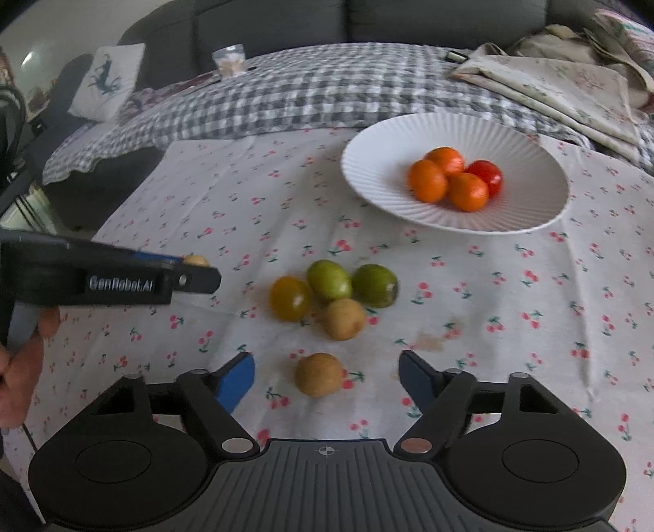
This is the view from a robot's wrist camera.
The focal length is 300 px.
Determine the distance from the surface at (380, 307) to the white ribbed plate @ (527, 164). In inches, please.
8.5
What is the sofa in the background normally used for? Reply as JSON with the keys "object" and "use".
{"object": "sofa", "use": "sitting or lounging on"}
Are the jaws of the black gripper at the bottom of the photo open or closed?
The gripper's jaws are open.
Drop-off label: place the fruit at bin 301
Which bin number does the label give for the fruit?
The label gives bin 301.
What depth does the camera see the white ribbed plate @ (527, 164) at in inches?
9.5
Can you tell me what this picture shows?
A black gripper faces a table with a cherry-patterned cloth, where small round fruits in green, yellow and brown lie near a white plate of orange and red ones, with a dark sofa behind.
